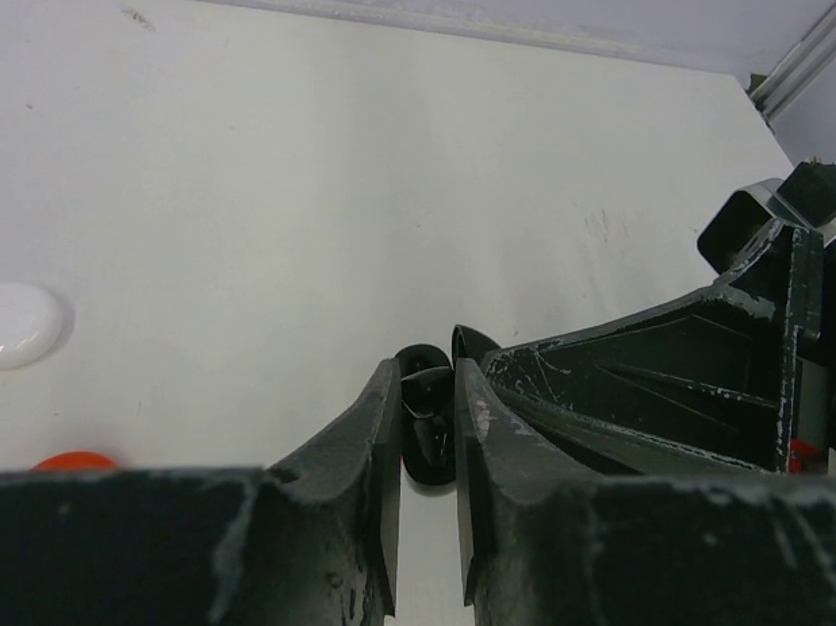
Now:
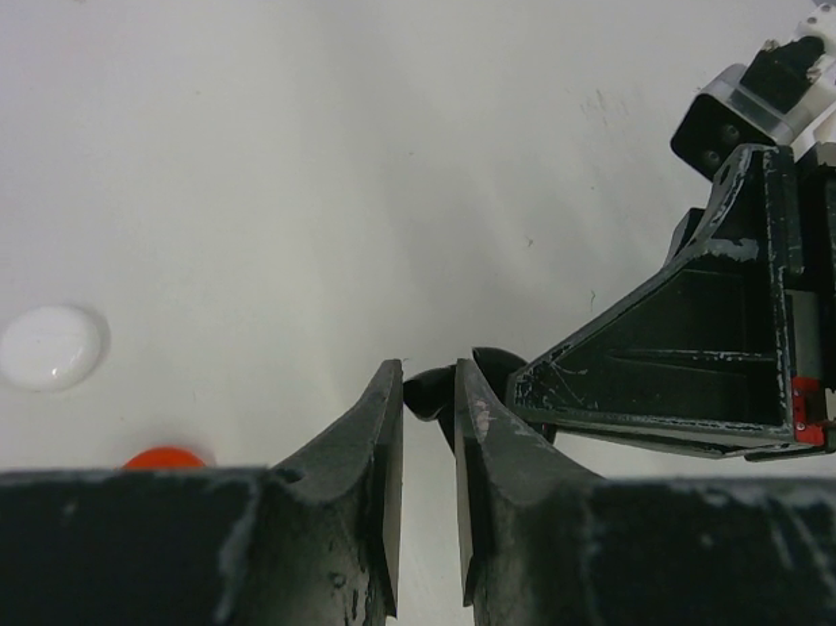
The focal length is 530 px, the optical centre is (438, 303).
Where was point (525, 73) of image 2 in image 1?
[539, 180]
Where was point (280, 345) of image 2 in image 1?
[244, 376]
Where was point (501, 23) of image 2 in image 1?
[525, 134]
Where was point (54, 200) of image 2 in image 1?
[63, 188]
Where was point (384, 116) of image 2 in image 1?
[401, 187]
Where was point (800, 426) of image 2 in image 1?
moved
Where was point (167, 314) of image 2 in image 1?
[138, 319]
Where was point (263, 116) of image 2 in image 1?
[287, 161]
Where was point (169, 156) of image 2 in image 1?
[188, 174]
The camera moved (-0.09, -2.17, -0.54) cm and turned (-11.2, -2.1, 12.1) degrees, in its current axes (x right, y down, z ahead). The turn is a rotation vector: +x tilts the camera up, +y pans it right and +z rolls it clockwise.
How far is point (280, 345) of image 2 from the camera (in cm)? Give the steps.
In image 1: (244, 376)
Lens distortion: small
With the camera's turn undone = (244, 376) rotated by (11.2, 2.1, -12.1) degrees = (277, 308)
Disparity in y = 308 − 345 = -37 px
Pixels from centre = 308 − 303 = 5 px
Depth = (focal length × move down − pixels from centre × move ahead) / disparity = (530 × (-2.17) − 5 × (-0.54)) / (-37) = (-1150.1 − (-2.7)) / (-37) = -1147.4 / (-37) = 31.0 cm
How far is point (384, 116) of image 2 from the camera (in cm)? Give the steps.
In image 1: (401, 187)
Lens distortion: small
With the camera's turn undone = (401, 187) rotated by (11.2, 2.1, -12.1) degrees = (382, 83)
Disparity in y = 83 − 116 = -33 px
Pixels from centre = 83 − 303 = -220 px
Depth = (focal length × move down − pixels from centre × move ahead) / disparity = (530 × (-2.17) − (-220) × (-0.54)) / (-33) = (-1150.1 − 118.8) / (-33) = -1268.9 / (-33) = 38.5 cm
